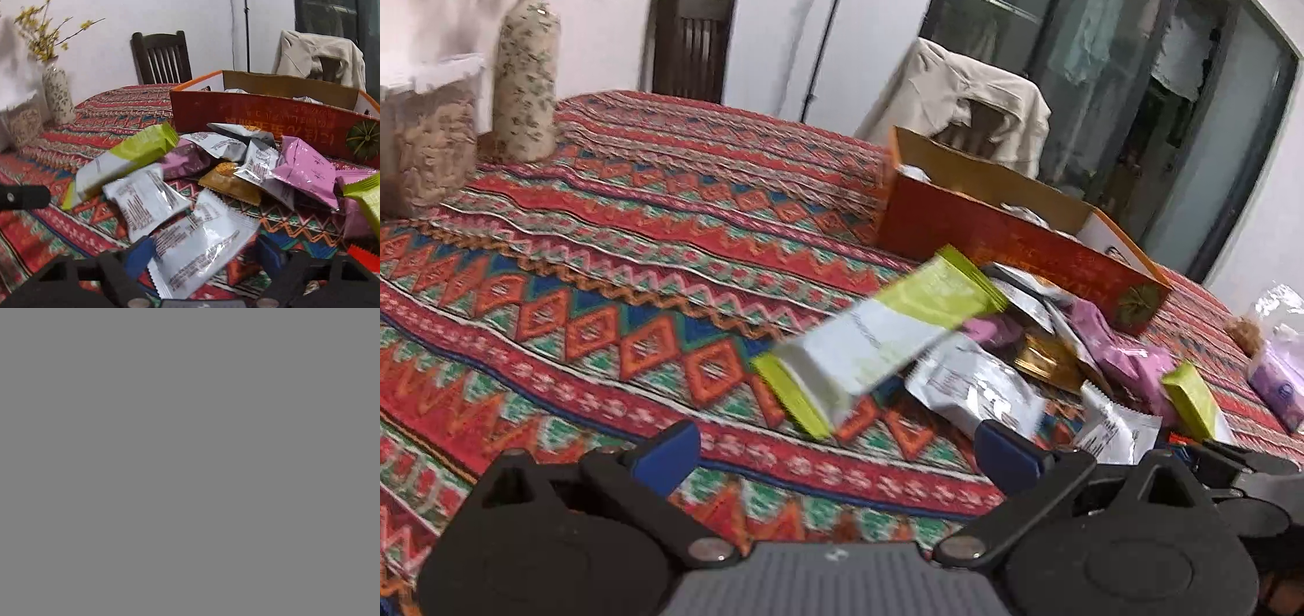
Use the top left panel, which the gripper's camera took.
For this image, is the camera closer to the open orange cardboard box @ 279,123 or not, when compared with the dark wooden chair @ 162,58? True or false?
true
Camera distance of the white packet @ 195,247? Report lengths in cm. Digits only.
12.2
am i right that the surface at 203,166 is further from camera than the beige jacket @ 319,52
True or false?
false
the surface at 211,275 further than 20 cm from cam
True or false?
false
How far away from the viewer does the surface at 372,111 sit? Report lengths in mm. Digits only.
262
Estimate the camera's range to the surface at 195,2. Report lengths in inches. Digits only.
45.2
